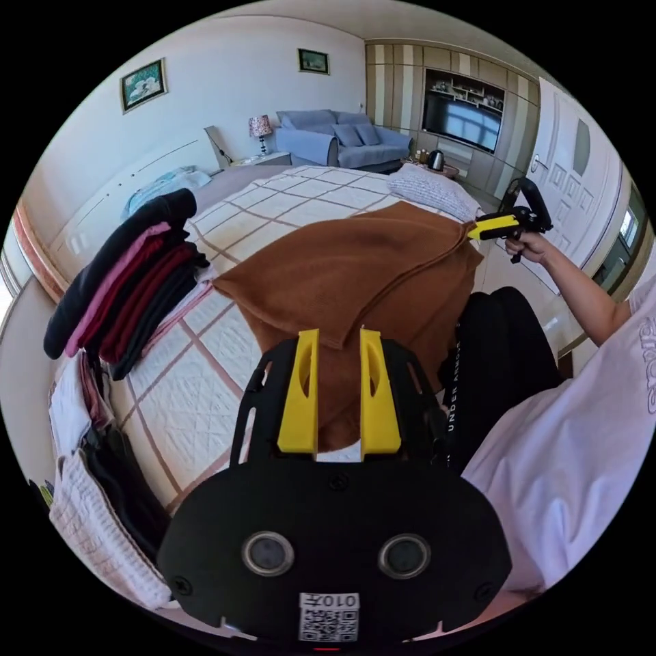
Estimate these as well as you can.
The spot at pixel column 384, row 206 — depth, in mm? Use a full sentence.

Seen from the camera, the spot at pixel column 384, row 206 lies at a depth of 516 mm.

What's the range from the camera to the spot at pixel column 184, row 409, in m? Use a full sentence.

The distance between the lens and the spot at pixel column 184, row 409 is 0.233 m.

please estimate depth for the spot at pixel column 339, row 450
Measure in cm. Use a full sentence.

From the viewpoint of this photo, the spot at pixel column 339, row 450 is 21.8 cm away.

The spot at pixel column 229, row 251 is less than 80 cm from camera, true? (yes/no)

Yes

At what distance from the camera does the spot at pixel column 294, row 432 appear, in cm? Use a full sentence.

Measured from the camera, the spot at pixel column 294, row 432 is 6.6 cm away.

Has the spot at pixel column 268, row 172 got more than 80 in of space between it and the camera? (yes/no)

No

